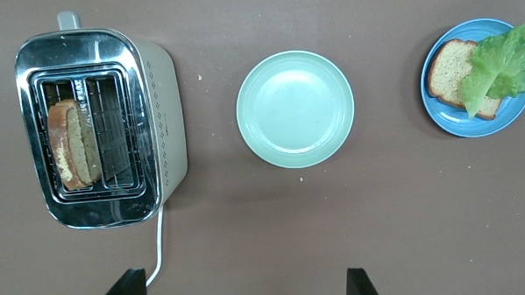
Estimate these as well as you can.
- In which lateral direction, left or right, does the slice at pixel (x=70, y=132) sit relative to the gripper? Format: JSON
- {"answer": "left"}
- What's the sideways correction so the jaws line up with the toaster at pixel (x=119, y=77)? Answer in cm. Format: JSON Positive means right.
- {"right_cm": -16.7}
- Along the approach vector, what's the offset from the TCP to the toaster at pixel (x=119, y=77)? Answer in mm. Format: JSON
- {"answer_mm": 247}
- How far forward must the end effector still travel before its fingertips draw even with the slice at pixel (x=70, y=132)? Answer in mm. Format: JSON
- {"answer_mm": 219}
